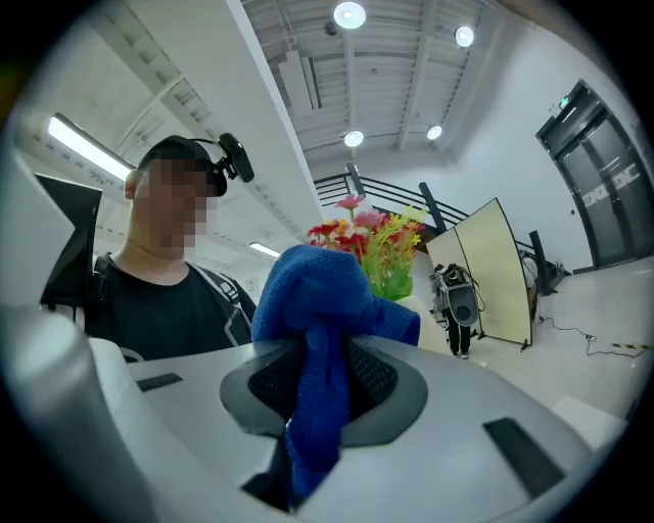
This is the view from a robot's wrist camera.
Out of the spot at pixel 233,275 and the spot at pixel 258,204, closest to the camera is the spot at pixel 258,204.
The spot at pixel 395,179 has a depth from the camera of 4.9 metres.
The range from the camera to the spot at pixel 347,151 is 5.2 metres.
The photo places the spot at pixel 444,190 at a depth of 4.5 metres.
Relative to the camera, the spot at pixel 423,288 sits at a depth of 4.0 metres.
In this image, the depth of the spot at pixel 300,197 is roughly 2.0 metres.
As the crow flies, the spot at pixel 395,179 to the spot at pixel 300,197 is 4.5 metres.
